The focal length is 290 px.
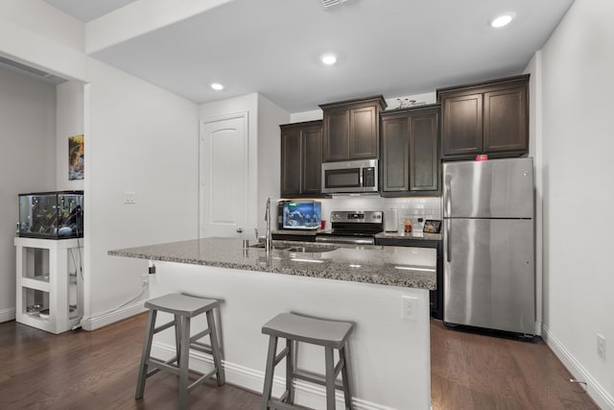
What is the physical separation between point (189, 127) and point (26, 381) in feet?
9.88

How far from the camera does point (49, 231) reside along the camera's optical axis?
2.79 m

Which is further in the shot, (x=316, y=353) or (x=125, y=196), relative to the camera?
(x=125, y=196)

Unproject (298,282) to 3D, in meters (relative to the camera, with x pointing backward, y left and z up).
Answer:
(-1.71, 0.05, -0.45)

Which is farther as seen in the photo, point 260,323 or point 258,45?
point 258,45

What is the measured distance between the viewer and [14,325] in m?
2.92

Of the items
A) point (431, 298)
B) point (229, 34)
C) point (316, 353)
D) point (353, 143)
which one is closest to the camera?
point (316, 353)

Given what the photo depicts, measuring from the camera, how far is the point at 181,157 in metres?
3.84

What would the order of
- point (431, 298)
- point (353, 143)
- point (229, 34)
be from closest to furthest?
point (229, 34) < point (431, 298) < point (353, 143)

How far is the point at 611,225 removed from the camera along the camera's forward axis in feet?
5.38

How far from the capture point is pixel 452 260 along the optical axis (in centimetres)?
285

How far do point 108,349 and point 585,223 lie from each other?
3.63 meters

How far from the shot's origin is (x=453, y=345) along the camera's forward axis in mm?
2545

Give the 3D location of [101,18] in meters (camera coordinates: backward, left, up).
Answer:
(-2.71, 1.89, 1.71)

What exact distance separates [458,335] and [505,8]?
2694mm

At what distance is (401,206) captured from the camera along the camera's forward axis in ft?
12.5

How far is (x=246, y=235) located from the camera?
12.3 ft

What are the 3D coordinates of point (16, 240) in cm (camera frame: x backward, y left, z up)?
(-297, 293, -36)

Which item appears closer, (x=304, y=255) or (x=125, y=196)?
(x=304, y=255)

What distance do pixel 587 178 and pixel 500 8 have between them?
4.30 feet

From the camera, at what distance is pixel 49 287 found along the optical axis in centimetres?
275

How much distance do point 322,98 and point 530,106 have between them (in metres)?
2.24

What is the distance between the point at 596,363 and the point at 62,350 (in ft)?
12.5
